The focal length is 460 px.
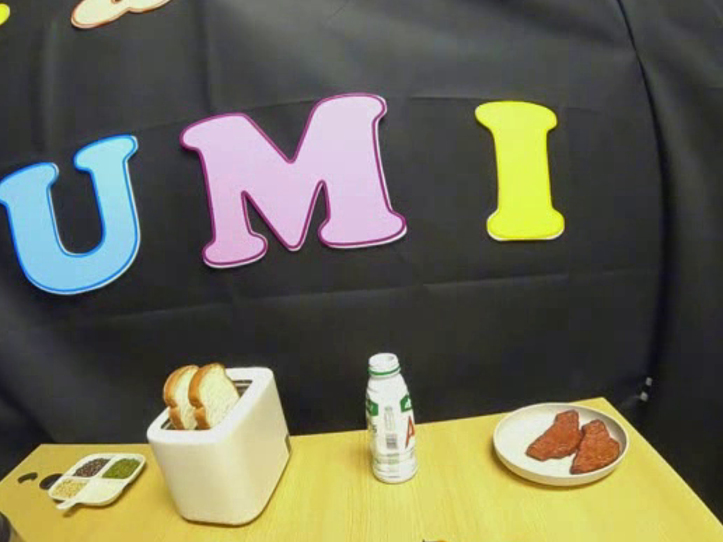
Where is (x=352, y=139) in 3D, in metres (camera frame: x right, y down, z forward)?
(-0.013, -0.280, 0.808)

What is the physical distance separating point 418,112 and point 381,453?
0.683 meters

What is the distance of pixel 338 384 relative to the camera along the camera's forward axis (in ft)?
2.788

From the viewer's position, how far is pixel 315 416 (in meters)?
0.852

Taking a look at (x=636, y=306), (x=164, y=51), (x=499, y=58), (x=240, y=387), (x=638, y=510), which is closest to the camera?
(x=638, y=510)

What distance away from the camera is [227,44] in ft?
2.479

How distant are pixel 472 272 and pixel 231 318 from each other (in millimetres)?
470

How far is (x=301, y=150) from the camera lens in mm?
798

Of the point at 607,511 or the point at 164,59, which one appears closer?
the point at 607,511

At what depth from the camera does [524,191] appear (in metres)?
0.860

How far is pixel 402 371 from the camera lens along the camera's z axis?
2.834 feet

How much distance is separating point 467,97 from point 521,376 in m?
0.661

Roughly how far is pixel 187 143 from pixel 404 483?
29.55 inches

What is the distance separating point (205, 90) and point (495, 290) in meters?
0.710

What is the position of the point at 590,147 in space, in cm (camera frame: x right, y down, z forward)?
(49.8, -32.8, 86.8)

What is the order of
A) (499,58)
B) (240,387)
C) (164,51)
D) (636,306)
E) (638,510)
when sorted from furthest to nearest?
(636,306) > (499,58) > (164,51) > (240,387) > (638,510)

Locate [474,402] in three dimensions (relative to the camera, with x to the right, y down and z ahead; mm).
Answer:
(242, 305, 890)

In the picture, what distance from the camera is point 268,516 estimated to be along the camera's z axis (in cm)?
52.0

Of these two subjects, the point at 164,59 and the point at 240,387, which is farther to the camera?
the point at 164,59

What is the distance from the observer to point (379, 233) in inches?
32.74

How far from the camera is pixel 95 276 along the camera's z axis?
759 mm

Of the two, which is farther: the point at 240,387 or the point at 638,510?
the point at 240,387

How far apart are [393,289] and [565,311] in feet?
1.260
